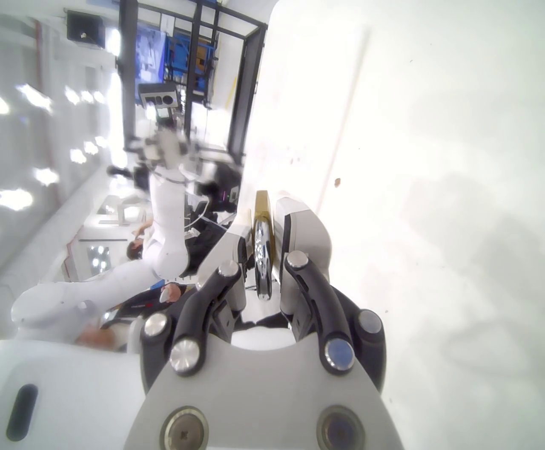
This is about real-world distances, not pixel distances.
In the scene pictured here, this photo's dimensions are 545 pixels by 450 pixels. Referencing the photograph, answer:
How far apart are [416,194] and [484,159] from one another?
0.057 metres

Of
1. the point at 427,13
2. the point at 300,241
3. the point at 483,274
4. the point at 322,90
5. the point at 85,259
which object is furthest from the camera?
the point at 85,259

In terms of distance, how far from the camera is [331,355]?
0.183 feet

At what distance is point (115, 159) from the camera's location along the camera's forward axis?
15.217 ft

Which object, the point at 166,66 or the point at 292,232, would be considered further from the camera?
the point at 166,66

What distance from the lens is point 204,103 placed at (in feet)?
13.281

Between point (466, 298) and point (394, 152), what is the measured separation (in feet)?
0.488

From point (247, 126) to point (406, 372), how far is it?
1.328m

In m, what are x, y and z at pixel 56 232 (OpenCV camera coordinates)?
(-4.495, 0.297, 3.952)

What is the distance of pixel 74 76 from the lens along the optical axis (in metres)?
3.576

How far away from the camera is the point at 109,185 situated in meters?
4.778

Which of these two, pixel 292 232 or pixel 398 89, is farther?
pixel 398 89

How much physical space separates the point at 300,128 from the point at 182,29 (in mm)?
4626

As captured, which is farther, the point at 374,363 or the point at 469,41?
the point at 469,41

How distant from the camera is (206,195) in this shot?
8.010ft

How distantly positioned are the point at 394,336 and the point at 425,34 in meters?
0.305

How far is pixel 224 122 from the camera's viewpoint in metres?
3.414

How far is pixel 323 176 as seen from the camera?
0.318 meters

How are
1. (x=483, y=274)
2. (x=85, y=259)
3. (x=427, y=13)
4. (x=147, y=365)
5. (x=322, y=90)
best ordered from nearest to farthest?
(x=147, y=365)
(x=483, y=274)
(x=427, y=13)
(x=322, y=90)
(x=85, y=259)

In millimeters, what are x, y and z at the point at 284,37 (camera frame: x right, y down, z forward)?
(27, -400, 435)

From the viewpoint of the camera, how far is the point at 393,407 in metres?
0.203

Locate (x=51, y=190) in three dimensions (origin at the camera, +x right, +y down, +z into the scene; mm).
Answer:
(-4661, -587, 3983)

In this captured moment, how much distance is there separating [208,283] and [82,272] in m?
5.990
